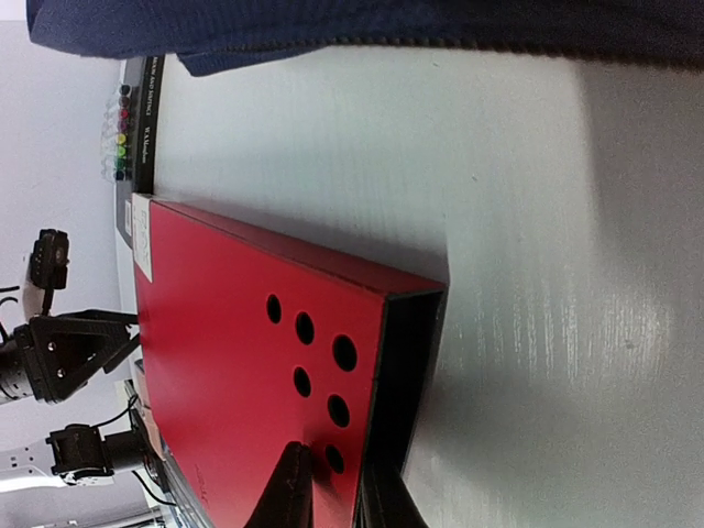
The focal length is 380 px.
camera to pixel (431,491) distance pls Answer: 8.8 centimeters
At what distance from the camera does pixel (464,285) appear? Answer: 7.8 centimeters
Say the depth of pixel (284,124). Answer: 12.8 centimeters
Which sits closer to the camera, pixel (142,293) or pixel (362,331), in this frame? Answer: pixel (362,331)
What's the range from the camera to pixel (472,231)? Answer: 7.5 centimeters
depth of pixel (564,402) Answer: 6.1 centimeters
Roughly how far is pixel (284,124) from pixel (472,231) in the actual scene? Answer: 8.3 centimeters
